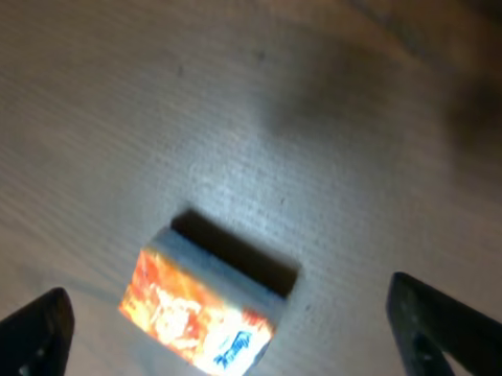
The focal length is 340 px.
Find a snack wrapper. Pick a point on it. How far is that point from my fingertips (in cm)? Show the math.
Where the fingertips would meet: at (220, 311), depth ~ 9.5 cm
Snack wrapper: at (195, 303), depth ~ 15.5 cm
Ahead = object depth - fingertip depth = 15.5 - 9.5 = 6.0 cm
Right of the fingertips ~ -1.2 cm
Down from the fingertips ~ 1.8 cm
Straight-line distance = sqrt(ahead**2 + right**2 + down**2) = sqrt(6.0**2 + (-1.2)**2 + 1.8**2) = 6.4 cm
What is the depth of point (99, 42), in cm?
16.6
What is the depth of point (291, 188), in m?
0.15
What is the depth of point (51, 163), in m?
0.20
